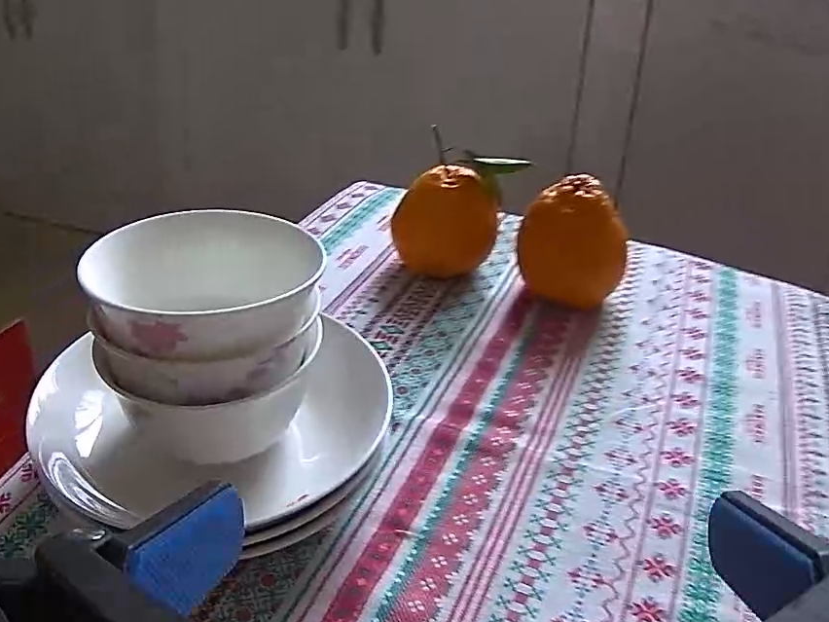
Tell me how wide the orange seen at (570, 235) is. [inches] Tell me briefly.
The orange seen at (570, 235) has a width of 3.0in.
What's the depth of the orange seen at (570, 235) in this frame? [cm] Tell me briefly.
In camera coordinates, the orange seen at (570, 235) has a depth of 48.4cm.
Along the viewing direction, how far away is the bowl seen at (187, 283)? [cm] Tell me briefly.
From where the picture was taken, the bowl seen at (187, 283) is about 32.9cm away.
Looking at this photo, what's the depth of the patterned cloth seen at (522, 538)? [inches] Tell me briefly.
Seen from the camera, the patterned cloth seen at (522, 538) lies at a depth of 13.3in.
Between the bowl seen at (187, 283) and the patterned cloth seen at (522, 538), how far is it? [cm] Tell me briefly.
Straight-line distance, the patterned cloth seen at (522, 538) to the bowl seen at (187, 283): 20.2cm.
